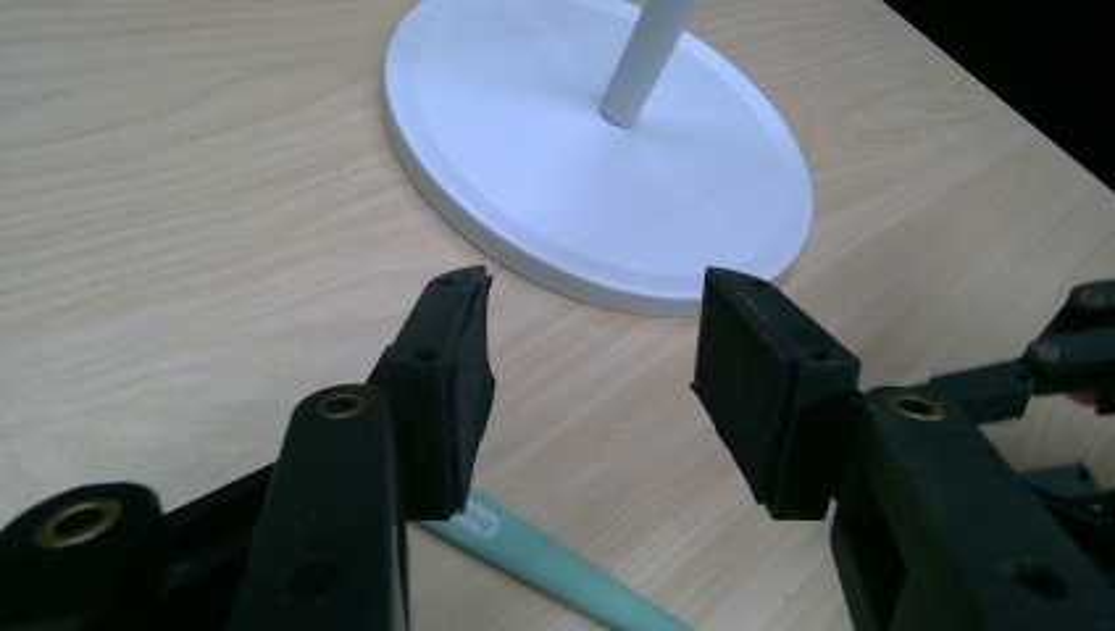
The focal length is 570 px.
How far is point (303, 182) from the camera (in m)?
0.204
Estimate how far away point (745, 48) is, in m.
0.368
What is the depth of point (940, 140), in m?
0.389
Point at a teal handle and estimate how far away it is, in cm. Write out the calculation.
Location: (490, 532)
Endpoints: (545, 591), (568, 550)
Apparent size = sqrt((568 - 545)^2 + (591 - 550)^2) = 47 px
True size ≈ 1.2 cm
Distance = focal length * true size / apparent size = 570 * 1.2 / 47 = 14.6 cm
